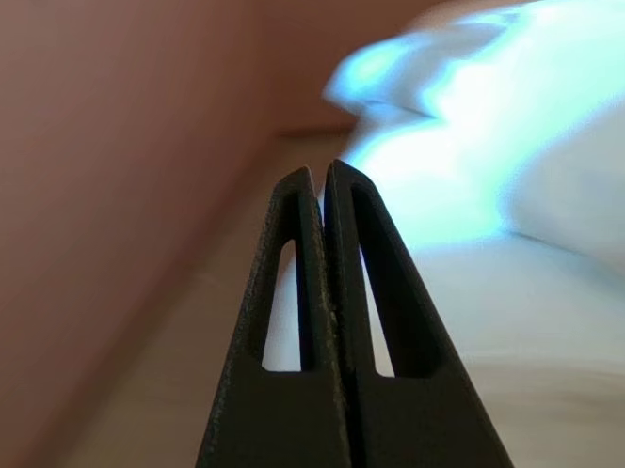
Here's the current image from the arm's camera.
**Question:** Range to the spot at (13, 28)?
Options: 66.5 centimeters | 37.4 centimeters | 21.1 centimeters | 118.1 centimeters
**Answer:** 118.1 centimeters

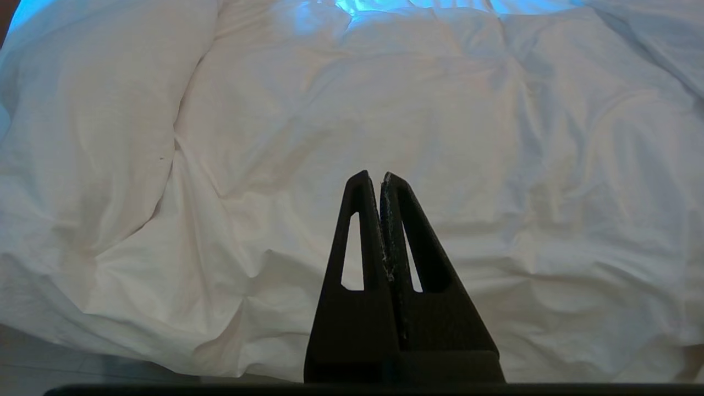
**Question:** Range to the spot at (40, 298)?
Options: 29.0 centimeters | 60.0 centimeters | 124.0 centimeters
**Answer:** 29.0 centimeters

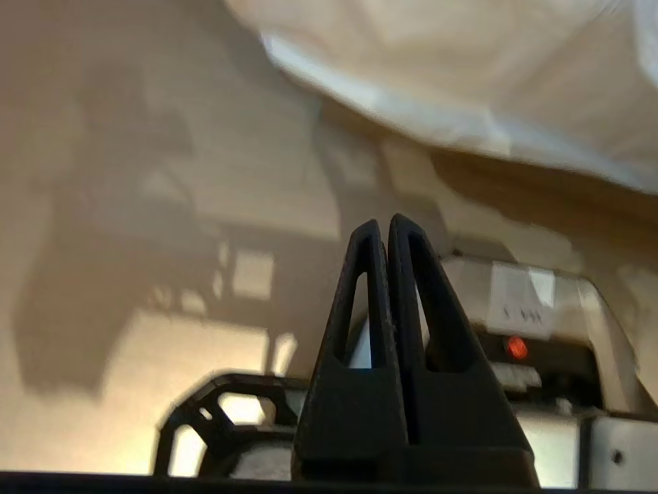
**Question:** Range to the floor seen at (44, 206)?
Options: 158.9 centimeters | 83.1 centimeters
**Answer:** 83.1 centimeters

